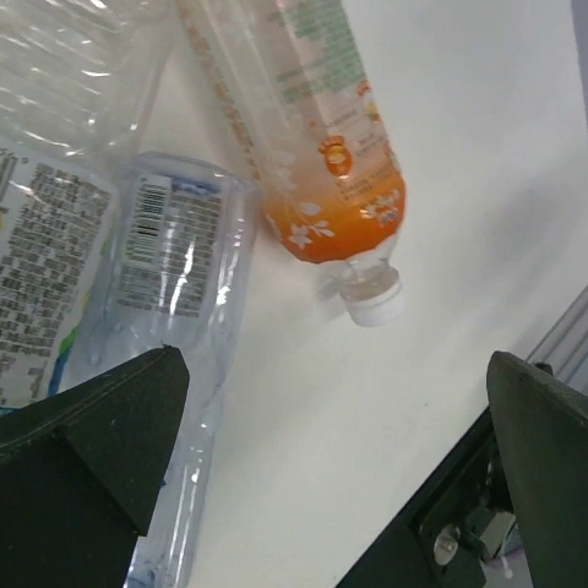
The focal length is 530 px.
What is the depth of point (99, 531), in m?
0.101
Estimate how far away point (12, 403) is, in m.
0.139
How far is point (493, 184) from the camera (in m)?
0.395
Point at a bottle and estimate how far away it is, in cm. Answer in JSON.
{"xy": [273, 45], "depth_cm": 19.2}
